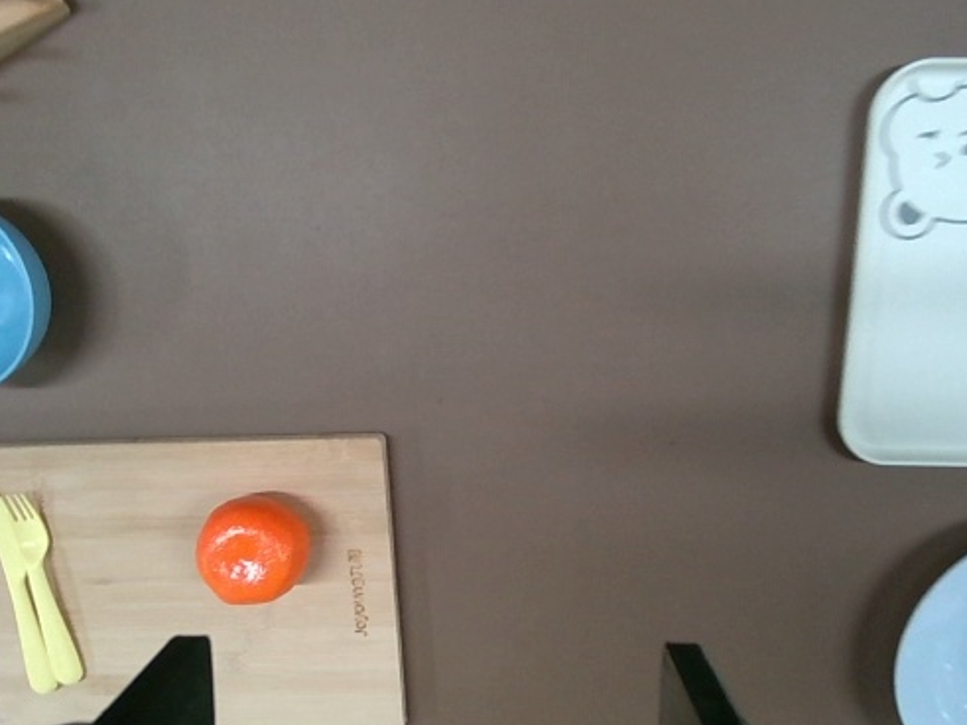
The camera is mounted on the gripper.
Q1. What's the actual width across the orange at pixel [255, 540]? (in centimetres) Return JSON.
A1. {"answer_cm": 7.4}

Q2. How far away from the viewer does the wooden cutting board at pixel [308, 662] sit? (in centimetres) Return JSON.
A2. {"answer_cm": 58.1}

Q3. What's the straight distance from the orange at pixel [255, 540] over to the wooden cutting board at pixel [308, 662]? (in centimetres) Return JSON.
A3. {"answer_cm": 13.5}

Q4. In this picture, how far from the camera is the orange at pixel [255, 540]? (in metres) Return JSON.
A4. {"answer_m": 0.503}

